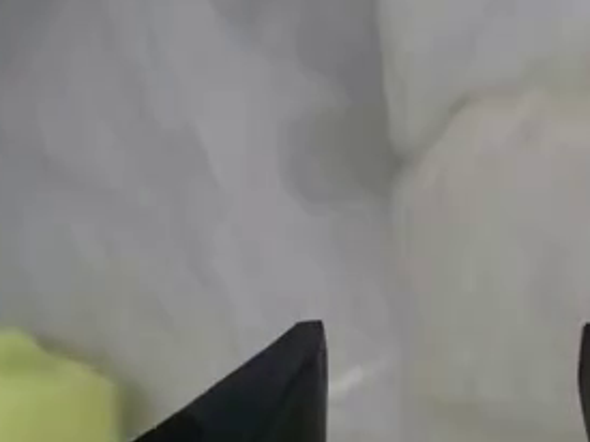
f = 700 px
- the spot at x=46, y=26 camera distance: 34 cm.
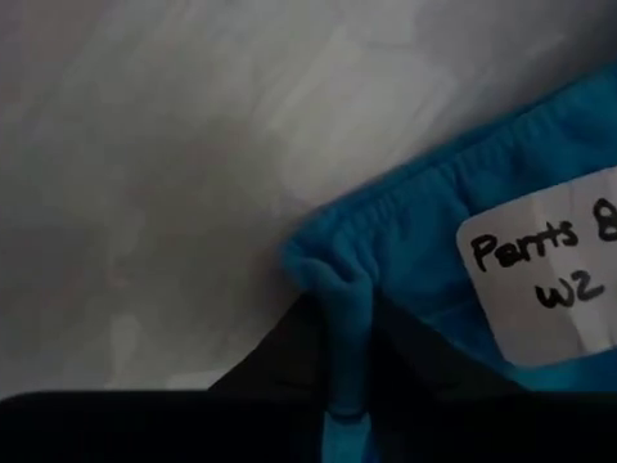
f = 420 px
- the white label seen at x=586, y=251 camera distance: 9 cm.
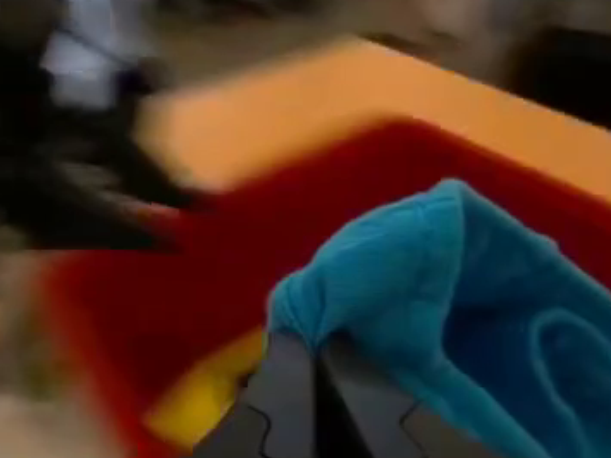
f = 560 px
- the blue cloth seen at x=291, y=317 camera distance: 10 cm.
